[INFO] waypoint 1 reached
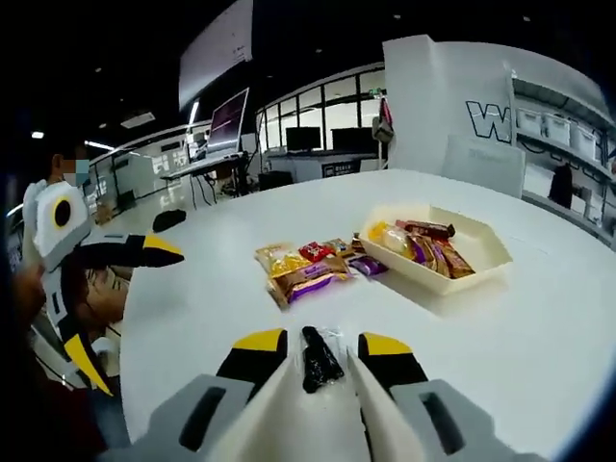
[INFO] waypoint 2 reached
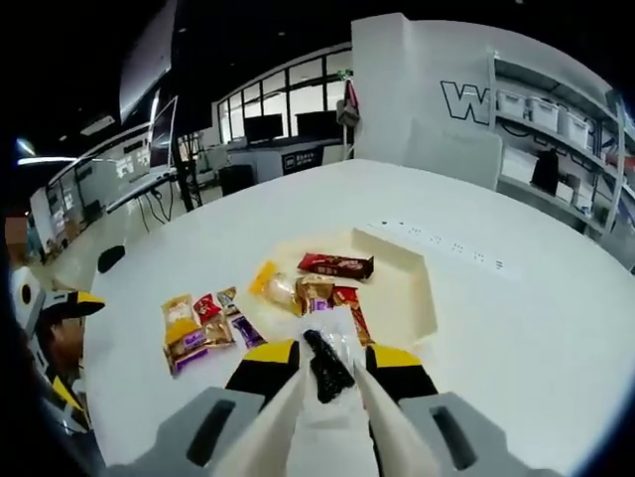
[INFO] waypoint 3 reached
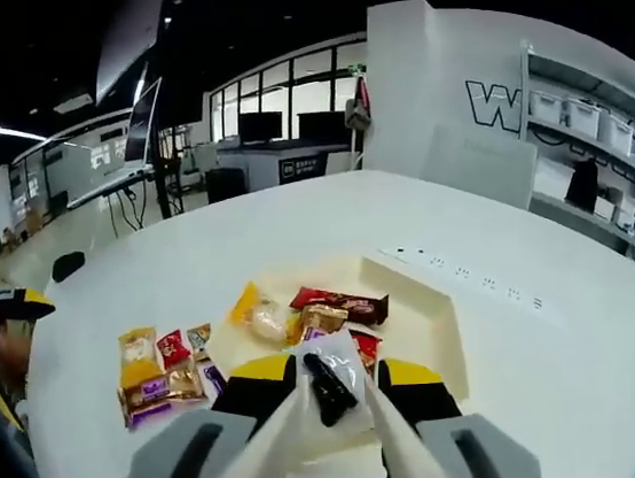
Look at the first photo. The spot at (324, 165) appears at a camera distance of 212 cm.
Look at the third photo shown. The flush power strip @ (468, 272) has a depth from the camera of 30 cm.
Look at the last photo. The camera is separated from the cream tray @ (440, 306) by 21 cm.
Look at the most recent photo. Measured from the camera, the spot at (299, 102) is 369 cm away.
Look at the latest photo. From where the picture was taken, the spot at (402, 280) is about 24 cm away.
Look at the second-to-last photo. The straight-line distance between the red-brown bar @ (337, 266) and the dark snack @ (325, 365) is 16 cm.
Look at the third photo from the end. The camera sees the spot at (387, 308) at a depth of 17 cm.
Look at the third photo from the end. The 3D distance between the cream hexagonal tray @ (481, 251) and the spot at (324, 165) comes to 208 cm.
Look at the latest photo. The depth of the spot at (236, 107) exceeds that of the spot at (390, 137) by 236 cm.
